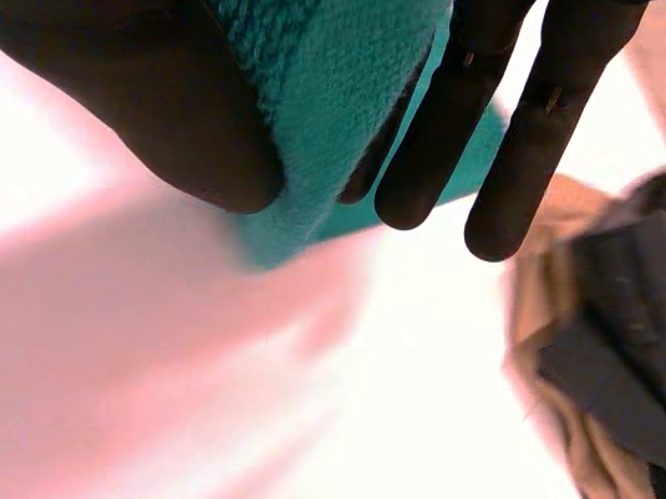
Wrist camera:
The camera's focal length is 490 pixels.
- What distance separates pixel (265, 456) from the camera (centimeters)? Answer in JSON.
- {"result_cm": 19.7}
- What distance separates the white table @ (420, 446) from the camera (centimeters)? Answer in JSON.
- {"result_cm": 24.0}
- What distance separates pixel (138, 295) from the camera (centimeters)? Answer in JSON.
- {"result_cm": 18.7}
- What distance separates pixel (493, 30) from the camera (centimeters)? Answer in JSON.
- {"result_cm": 11.7}
- What distance separates pixel (591, 283) from the camera (centimeters)? Answer in JSON.
- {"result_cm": 25.4}
- What distance separates pixel (14, 106) from the camera (centimeters)? Answer in JSON.
- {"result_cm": 17.9}
- pixel (639, 132) further than 90 centimeters from cam
Answer in JSON.
- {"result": false}
